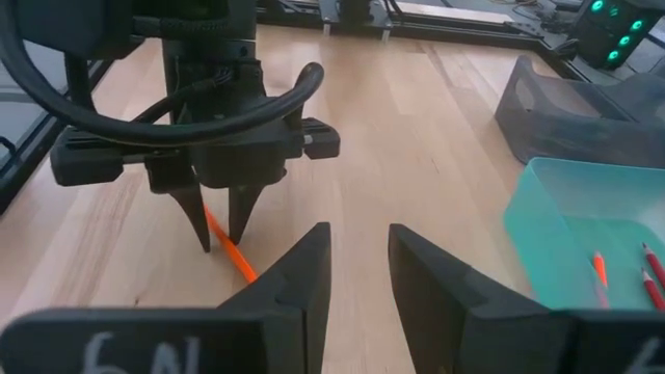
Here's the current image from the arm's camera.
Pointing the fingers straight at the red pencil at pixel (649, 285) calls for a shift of 0.277 metres to the right and 0.136 metres down.
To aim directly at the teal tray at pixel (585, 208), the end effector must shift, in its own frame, down.
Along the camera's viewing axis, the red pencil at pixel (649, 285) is 0.302 metres out.
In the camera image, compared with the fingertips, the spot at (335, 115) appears higher.
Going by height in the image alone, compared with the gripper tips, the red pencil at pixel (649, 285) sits lower.
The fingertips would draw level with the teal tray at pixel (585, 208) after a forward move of 0.222 metres.
